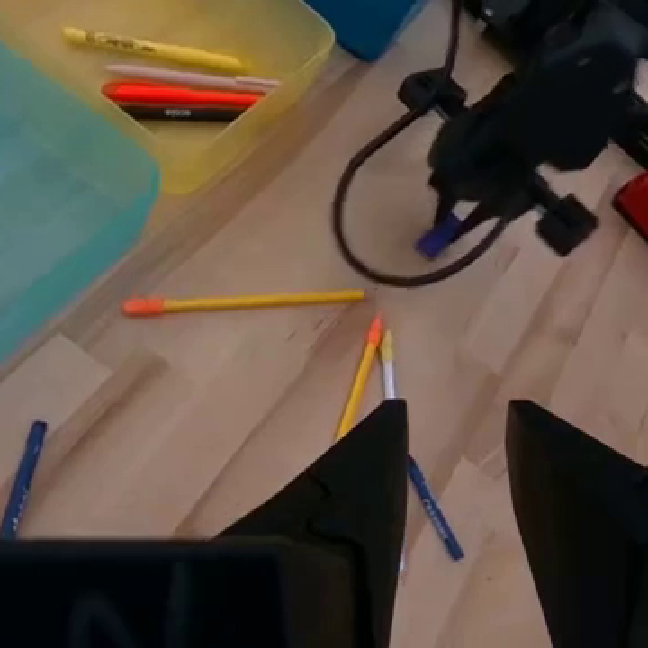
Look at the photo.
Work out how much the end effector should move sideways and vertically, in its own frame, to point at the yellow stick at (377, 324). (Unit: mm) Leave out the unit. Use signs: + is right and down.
-38, 96
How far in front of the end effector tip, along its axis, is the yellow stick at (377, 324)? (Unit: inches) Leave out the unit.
13.1
